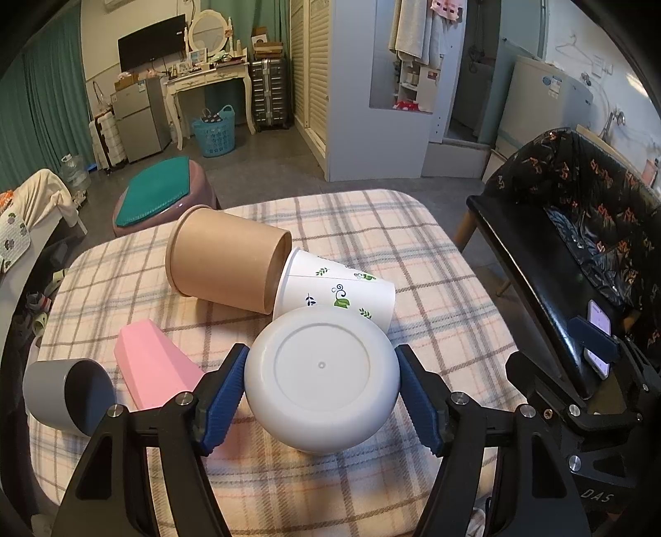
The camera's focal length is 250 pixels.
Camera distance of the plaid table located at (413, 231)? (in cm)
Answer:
30.8 centimetres.
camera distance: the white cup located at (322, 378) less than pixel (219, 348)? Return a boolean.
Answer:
True
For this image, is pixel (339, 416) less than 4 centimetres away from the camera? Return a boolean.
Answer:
False
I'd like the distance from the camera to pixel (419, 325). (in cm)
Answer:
22.4 centimetres.
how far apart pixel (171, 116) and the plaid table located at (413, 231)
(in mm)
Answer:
2506 millimetres.
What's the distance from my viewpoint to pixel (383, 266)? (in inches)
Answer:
10.6 inches.
